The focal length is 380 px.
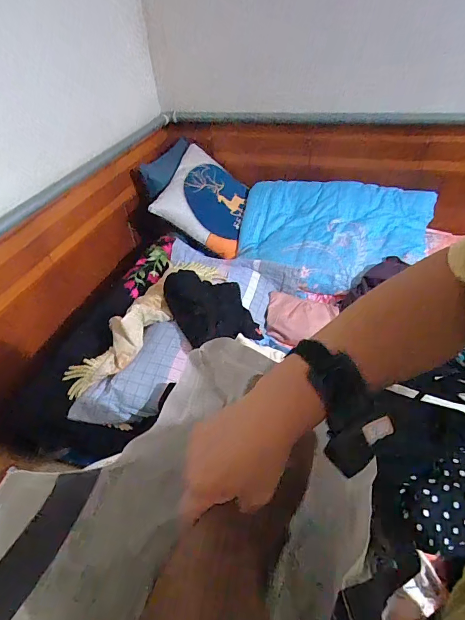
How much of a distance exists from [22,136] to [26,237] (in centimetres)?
24.6

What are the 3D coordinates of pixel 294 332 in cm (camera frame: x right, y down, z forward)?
(17.9, 6.4, 109.5)

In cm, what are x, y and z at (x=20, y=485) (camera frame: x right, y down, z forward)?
(-19.1, 15.8, 34.0)

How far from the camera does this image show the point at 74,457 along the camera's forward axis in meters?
0.939

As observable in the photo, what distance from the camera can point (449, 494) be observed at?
2.091 feet

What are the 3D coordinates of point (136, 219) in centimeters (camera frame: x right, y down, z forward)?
(-32.7, -30.8, 128.0)

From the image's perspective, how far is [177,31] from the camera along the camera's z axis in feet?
3.102

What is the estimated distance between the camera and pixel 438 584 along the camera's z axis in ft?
2.288

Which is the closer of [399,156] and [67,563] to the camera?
[67,563]

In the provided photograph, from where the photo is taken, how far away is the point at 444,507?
24.82 inches

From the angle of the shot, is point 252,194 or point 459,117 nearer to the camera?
point 459,117

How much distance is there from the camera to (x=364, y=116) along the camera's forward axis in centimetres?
109.6

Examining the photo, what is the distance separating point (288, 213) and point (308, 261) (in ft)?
0.665

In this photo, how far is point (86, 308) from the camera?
1043mm

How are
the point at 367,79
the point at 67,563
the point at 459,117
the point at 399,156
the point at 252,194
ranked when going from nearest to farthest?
the point at 67,563, the point at 367,79, the point at 459,117, the point at 399,156, the point at 252,194

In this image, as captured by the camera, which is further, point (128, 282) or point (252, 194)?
point (252, 194)

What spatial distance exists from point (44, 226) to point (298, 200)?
78.8 centimetres

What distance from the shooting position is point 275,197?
50.05 inches

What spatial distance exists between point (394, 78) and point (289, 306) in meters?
0.645

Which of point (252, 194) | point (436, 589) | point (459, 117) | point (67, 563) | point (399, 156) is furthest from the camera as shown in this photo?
point (252, 194)

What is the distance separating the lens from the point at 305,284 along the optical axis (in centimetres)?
117.3

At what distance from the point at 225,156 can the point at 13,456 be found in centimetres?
117.9

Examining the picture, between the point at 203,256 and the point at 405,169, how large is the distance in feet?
2.447
